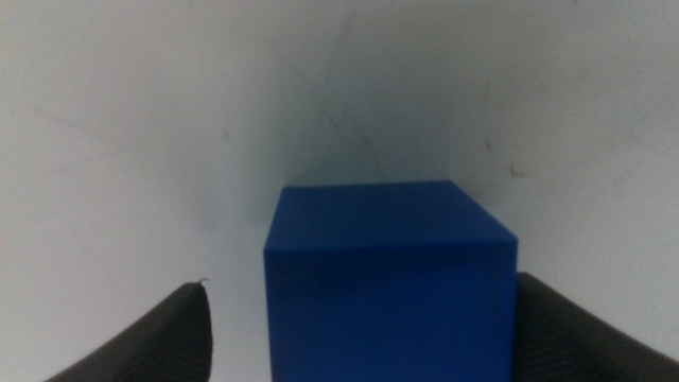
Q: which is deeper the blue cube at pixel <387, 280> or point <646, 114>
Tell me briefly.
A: point <646, 114>
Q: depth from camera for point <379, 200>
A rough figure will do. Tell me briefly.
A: Roughly 127 mm from the viewpoint.
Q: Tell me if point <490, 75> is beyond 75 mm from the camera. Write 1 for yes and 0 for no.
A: 1
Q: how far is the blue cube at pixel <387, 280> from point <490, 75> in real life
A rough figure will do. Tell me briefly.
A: I'd say 70 mm.
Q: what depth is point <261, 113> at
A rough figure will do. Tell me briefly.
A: 134 mm from the camera.
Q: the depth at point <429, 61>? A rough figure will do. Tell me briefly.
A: Roughly 133 mm.
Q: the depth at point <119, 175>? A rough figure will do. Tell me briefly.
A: It's roughly 136 mm from the lens.
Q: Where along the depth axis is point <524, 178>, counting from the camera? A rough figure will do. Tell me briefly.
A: About 143 mm.
